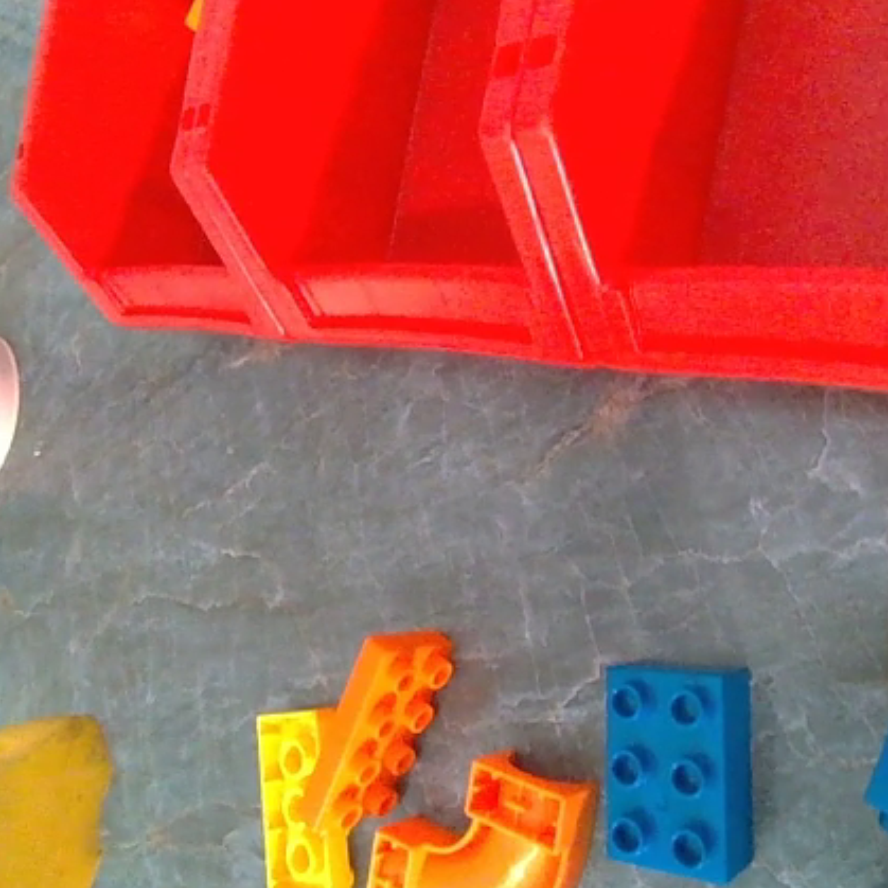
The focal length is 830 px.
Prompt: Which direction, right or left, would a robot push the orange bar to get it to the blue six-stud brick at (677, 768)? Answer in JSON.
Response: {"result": "right"}

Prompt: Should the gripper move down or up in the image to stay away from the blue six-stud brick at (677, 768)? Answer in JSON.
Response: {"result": "up"}

